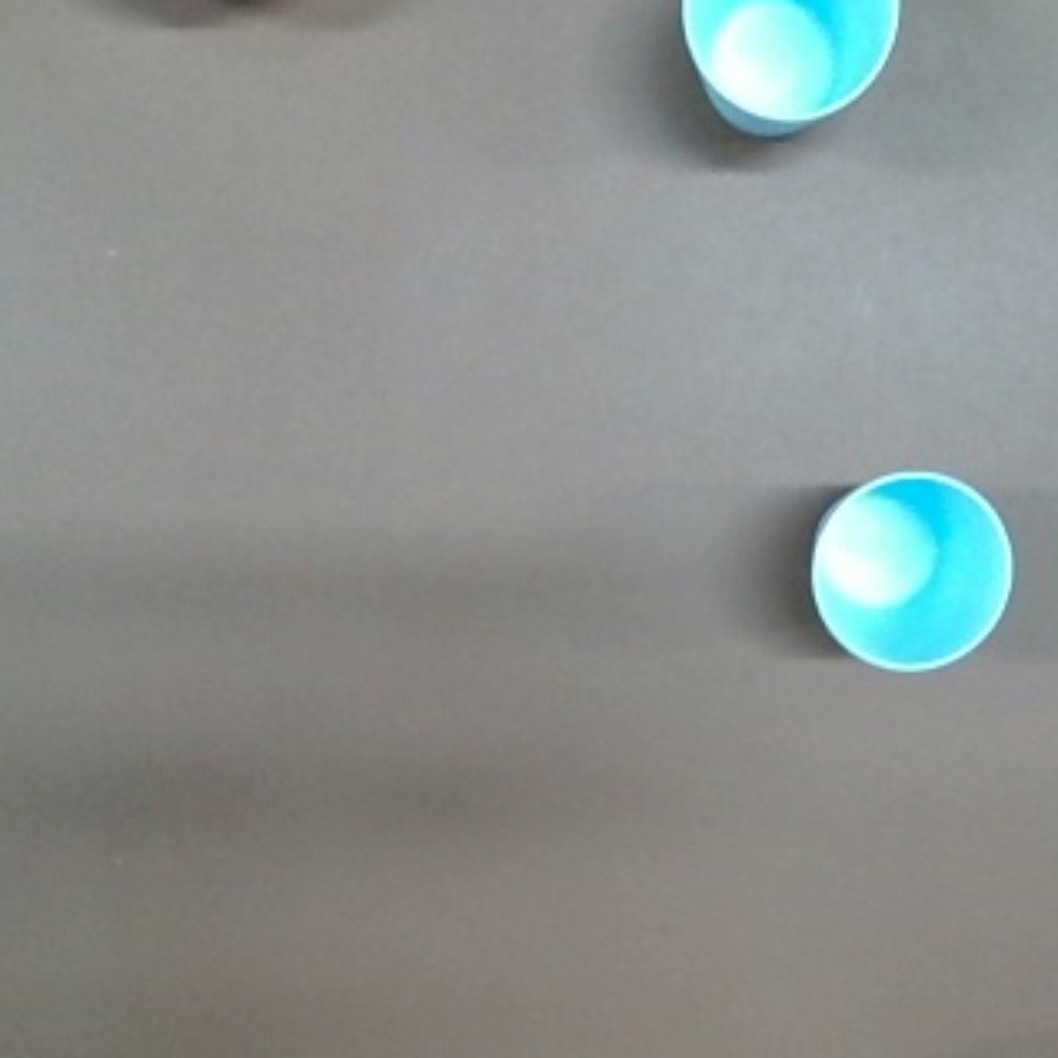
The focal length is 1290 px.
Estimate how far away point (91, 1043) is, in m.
0.626
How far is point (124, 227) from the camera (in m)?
0.551
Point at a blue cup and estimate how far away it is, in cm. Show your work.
Pixel: (909, 560)
Endpoints: (913, 474), (913, 670)
Size in pixels = 670 - 474 = 196 px
Physical size ≈ 8.3 cm
Depth = focal length * physical size / size in pixels = 1290 * 8.3 / 196 = 54.6 cm
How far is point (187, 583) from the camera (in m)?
0.581
